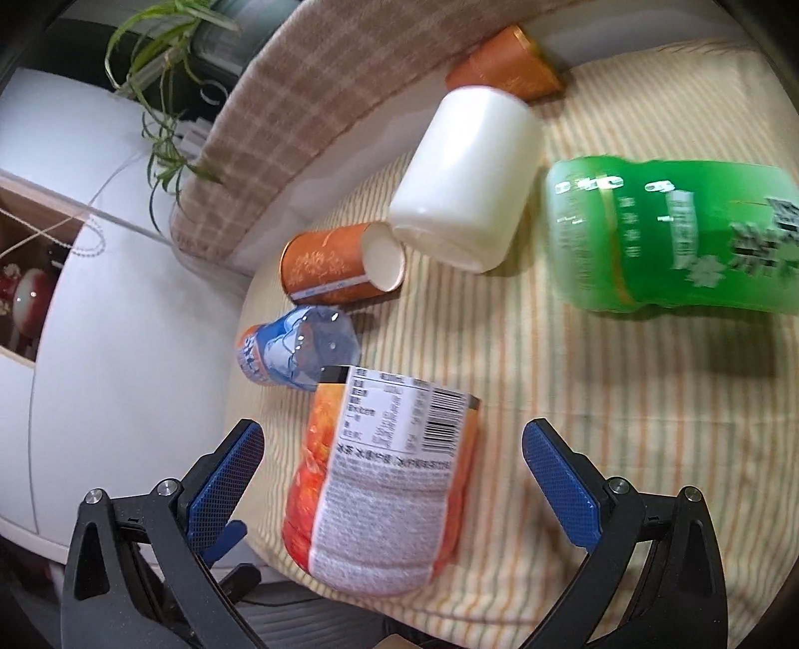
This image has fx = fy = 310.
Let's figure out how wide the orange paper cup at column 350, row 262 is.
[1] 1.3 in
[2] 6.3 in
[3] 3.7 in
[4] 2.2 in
4
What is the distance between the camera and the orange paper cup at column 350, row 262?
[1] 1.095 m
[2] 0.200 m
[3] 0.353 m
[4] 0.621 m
2
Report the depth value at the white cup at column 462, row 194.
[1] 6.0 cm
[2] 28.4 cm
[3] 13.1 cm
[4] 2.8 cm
3
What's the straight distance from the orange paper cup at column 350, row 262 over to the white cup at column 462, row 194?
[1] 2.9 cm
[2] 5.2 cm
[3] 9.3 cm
3
